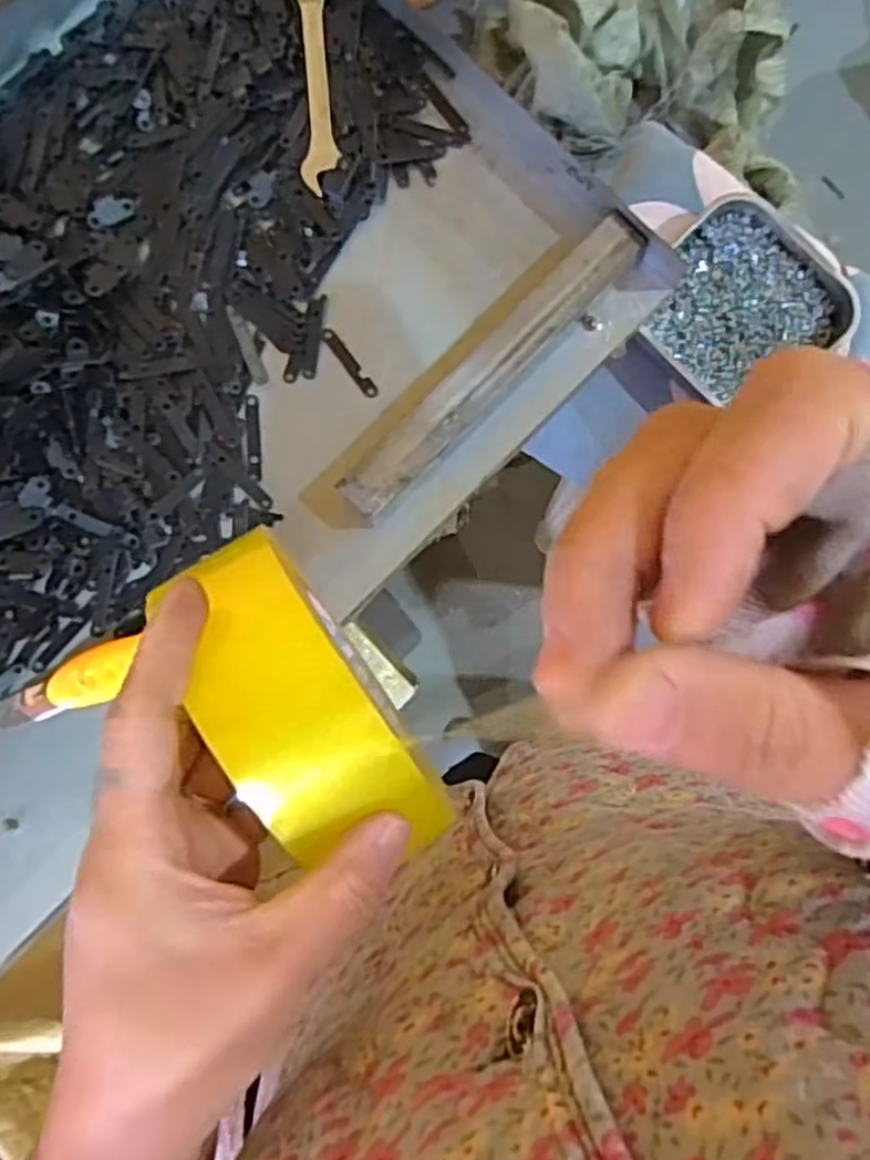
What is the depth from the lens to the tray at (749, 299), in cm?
75.8
